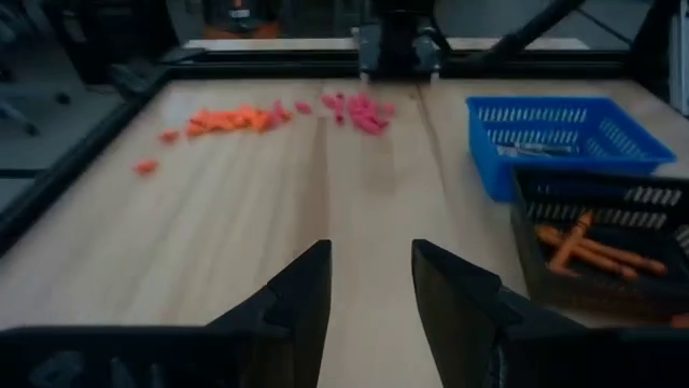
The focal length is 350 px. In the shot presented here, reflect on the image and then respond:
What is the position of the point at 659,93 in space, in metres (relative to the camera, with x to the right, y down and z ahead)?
(0.449, -0.149, 0.496)

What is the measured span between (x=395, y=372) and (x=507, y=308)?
0.179 meters

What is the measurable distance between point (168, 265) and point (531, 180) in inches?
12.05

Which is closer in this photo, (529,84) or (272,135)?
(272,135)

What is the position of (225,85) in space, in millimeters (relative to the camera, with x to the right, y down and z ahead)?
(-186, -171, 532)

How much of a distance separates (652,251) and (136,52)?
2.928 meters

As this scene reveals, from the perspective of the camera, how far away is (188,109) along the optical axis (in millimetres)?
478

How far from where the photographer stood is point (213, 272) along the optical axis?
278 mm

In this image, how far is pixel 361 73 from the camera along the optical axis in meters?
0.525

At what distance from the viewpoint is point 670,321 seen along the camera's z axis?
0.737ft

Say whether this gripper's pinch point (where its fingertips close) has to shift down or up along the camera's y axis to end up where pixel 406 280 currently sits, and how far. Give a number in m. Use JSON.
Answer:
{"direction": "down", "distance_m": 0.045}

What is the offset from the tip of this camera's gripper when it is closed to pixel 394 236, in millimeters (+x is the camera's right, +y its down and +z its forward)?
(31, 15, 193)

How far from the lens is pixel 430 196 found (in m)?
0.340

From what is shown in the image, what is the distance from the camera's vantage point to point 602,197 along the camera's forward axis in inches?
11.33

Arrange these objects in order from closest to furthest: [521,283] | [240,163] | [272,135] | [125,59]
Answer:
[521,283], [240,163], [272,135], [125,59]

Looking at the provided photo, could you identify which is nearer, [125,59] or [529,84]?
[529,84]

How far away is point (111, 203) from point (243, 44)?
0.406 metres

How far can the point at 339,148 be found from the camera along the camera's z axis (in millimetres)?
405

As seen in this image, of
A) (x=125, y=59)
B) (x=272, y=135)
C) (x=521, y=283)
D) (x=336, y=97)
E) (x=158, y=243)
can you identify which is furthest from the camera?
(x=125, y=59)

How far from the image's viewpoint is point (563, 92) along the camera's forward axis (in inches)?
19.65

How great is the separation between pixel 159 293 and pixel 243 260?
0.066 metres

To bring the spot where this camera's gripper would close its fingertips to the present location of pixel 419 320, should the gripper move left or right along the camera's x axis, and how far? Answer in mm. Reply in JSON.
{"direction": "right", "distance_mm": 41}

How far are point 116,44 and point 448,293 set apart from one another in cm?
298.3

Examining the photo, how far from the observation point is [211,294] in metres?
0.262

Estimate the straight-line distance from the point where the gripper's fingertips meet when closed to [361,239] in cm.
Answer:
19.2

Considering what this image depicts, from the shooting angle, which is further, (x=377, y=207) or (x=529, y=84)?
(x=529, y=84)

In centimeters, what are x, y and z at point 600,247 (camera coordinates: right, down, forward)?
(20.2, 4.0, 27.5)
